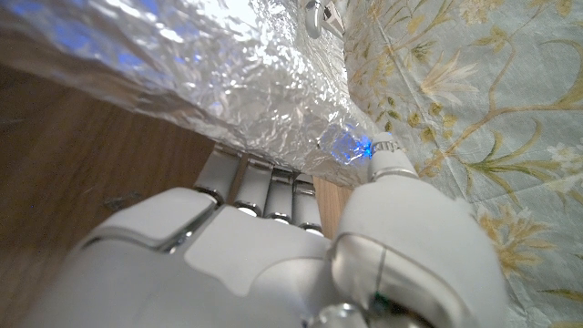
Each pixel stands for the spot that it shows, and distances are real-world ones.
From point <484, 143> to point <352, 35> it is 0.541 m.
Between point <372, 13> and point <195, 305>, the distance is 0.818 m.
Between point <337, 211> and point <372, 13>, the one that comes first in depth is point <337, 211>.
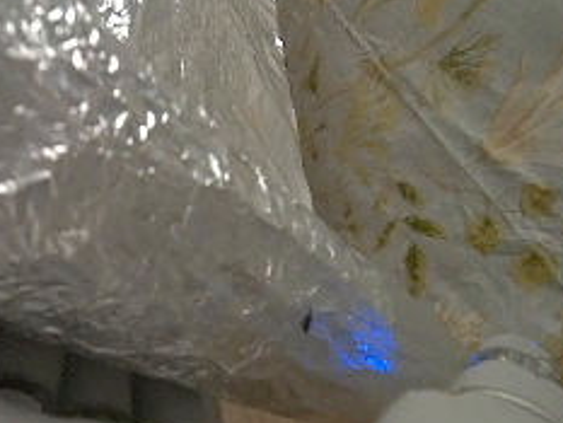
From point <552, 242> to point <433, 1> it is 0.269 m.
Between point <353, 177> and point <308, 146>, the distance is 0.089 m.
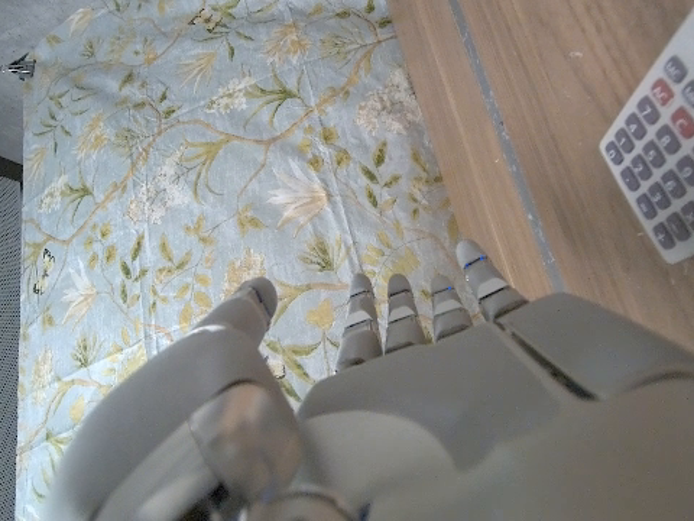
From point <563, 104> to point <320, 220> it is 0.372 m.
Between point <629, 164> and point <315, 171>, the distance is 0.450 m.
